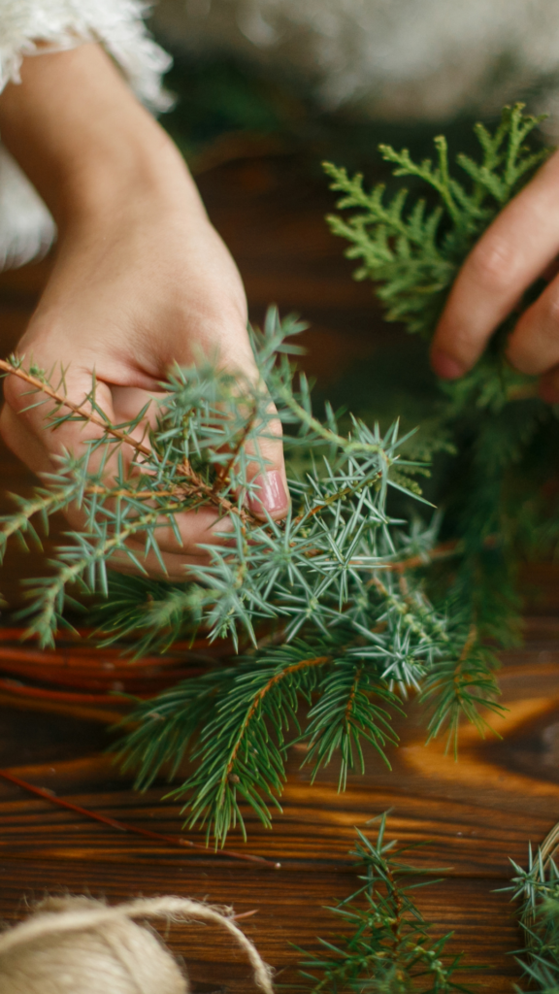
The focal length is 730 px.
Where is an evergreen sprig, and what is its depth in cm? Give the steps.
Pixel: (430, 226)
Edges: (356, 279), (542, 117)
Span in pixels = √((542 - 356)² + (279 - 117)²) = 247 px
Actual span ≈ 8.5 cm
Distance = focal length · actual span / span in pixels = 730 · 8.5 / 247 = 25.1 cm
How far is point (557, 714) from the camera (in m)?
0.242
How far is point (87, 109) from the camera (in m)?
0.260
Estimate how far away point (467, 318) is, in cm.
25.1
